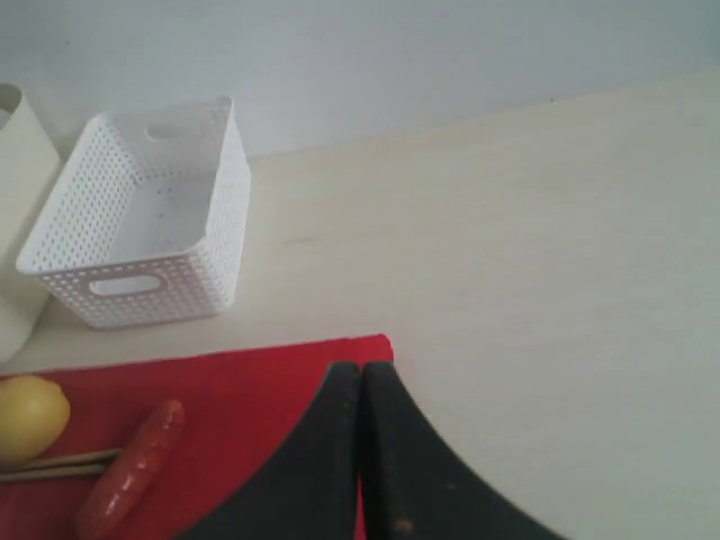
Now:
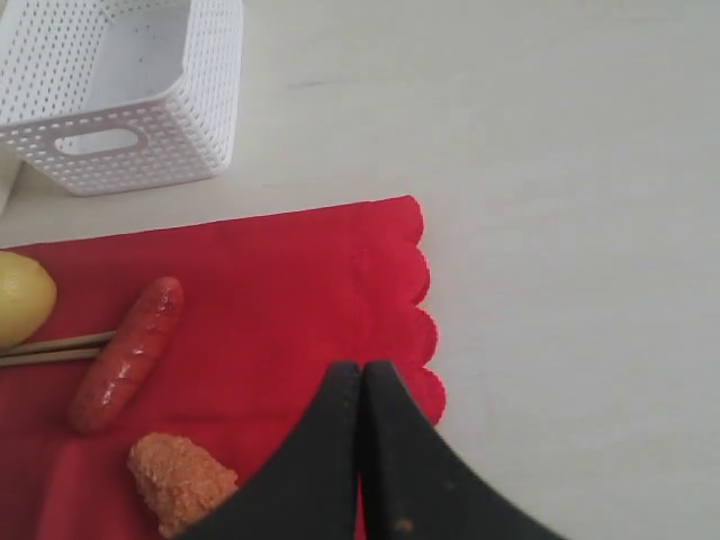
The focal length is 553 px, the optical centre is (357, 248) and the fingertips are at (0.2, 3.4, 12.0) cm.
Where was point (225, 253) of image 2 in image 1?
[225, 380]
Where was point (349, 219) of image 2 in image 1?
[332, 353]
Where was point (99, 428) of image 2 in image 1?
[102, 536]
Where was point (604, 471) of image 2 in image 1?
out of view
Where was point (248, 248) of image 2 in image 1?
[245, 375]
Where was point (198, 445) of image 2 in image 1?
out of view
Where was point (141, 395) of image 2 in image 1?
[140, 506]
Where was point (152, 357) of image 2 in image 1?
[153, 471]
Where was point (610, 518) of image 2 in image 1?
out of view
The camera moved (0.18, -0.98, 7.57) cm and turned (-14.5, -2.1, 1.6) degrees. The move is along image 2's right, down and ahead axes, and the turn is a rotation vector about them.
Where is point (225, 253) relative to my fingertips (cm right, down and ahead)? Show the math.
Same point in image 1: (225, 380)
Lens distortion: small
Corrected for the turn = (225, 380) rotated by (14.5, 2.1, -1.6) degrees = (251, 240)
Parallax in x = 251 − 225 = 26 px
Pixels from centre = 251 − 357 = -106 px
Depth = (focal length × move right − pixels from centre × move ahead) ÷ parallax = (553 × 0.18 − (-106) × 7.57) ÷ 26 = (99.54 − (-802.42)) ÷ 26 = 901.96 ÷ 26 = 34.7 cm
Right of the camera = (x − centre x) × depth ÷ focal length = (225 − 357) × 34.7 ÷ 553 = -8.3 cm
Down from the camera = (y − centre y) × depth ÷ focal length = (253 − 248) × 34.7 ÷ 553 = 0.3 cm
From the fingertips = (right, down, depth) − fingertips = (-8.3, 0.3, 34.7) − (0.2, 3.4, 12.0) = (-8.5, -3.1, 22.7) cm
Would the fingertips close on that exact spot? no
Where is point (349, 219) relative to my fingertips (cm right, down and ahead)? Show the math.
Same point in image 1: (332, 353)
Lens distortion: small
Corrected for the turn = (332, 353) rotated by (14.5, 2.1, -1.6) degrees = (354, 212)
Parallax in y = 212 − 219 = -7 px, too small to triangulate
Estimated depth ≈ 34.0 cm
Right of the camera = (x − centre x) × depth ÷ focal length = (349 − 357) × 34.0 ÷ 553 = -0.5 cm
Down from the camera = (y − centre y) × depth ÷ focal length = (219 − 248) × 34.0 ÷ 553 = -1.8 cm
From the fingertips = (right, down, depth) − fingertips = (-0.5, -1.8, 34.0) − (0.2, 3.4, 12.0) = (-0.7, -5.2, 22.0) cm
Would the fingertips close on that exact spot? no
